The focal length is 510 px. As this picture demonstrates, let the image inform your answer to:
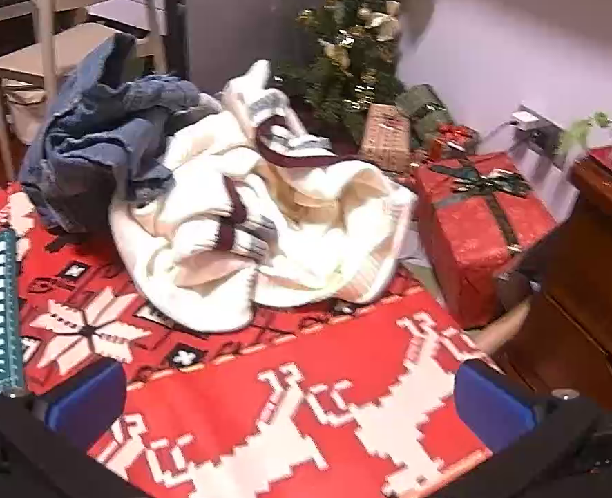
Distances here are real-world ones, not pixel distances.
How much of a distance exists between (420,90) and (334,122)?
0.324 metres

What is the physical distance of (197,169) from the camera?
0.393 metres

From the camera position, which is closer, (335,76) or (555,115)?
(555,115)

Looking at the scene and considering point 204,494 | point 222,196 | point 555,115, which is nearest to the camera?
point 204,494

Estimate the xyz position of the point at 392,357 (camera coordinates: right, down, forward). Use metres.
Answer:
(0.063, 0.079, 0.365)

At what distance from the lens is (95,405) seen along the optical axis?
0.108 m

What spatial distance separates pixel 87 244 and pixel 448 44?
1197 mm

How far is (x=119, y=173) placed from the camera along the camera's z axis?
1.123 ft

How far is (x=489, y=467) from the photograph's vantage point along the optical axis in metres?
0.067

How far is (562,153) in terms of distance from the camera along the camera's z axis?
104.7 centimetres

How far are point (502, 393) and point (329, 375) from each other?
25.2 cm

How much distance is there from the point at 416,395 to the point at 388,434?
3.7 centimetres

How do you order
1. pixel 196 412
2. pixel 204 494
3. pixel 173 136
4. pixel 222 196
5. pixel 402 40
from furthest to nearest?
pixel 402 40, pixel 173 136, pixel 222 196, pixel 196 412, pixel 204 494

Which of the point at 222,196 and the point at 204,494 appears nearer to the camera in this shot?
the point at 204,494

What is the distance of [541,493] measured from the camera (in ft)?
0.185

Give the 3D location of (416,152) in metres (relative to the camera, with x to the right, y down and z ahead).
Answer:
(0.292, -0.252, 1.314)

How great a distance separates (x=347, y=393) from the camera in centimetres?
34.1

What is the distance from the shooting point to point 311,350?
0.368m

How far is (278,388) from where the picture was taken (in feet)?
1.119

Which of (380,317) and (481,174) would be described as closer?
(380,317)

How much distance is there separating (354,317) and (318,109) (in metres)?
1.259

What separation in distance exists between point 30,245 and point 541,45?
3.598ft

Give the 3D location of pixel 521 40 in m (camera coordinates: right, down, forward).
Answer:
(0.517, -0.491, 1.075)
